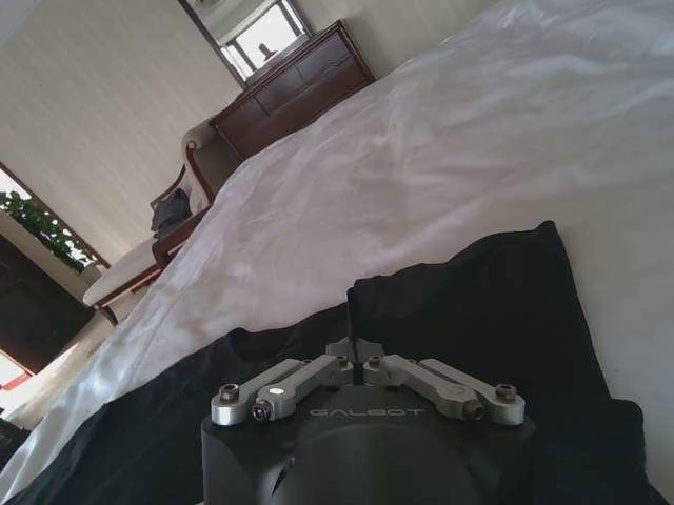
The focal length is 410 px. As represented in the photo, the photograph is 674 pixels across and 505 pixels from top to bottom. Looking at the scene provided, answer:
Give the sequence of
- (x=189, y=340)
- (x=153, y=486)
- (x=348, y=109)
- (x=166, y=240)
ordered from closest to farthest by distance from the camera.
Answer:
(x=153, y=486), (x=189, y=340), (x=348, y=109), (x=166, y=240)

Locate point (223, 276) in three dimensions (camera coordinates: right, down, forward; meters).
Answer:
(-0.167, 0.030, 0.641)

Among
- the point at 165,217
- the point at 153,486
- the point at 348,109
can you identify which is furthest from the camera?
the point at 165,217

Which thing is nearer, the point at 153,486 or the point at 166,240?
the point at 153,486

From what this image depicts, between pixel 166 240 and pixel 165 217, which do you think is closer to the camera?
pixel 166 240

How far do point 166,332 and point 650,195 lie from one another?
544 millimetres

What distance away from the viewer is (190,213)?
3312mm

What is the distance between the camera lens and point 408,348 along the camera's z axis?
0.29 metres

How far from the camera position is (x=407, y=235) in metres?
0.42

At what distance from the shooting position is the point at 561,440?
0.564 feet

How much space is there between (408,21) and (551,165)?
3089 millimetres

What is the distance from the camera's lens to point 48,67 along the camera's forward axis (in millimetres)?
3324

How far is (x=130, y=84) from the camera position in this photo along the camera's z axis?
3.35 metres

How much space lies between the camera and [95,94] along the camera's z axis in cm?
339.9

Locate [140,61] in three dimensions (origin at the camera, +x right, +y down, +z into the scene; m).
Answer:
(-1.519, -1.555, 3.251)

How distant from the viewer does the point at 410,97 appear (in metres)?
0.81

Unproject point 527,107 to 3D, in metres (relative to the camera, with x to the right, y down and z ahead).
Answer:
(0.227, -0.173, 0.476)

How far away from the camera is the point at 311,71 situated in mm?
2762

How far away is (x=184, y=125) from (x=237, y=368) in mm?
3499

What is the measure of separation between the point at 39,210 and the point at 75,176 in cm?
98.3

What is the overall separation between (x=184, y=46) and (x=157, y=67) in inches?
11.54

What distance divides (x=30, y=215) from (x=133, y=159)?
1.71m

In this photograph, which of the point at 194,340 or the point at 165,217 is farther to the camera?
the point at 165,217
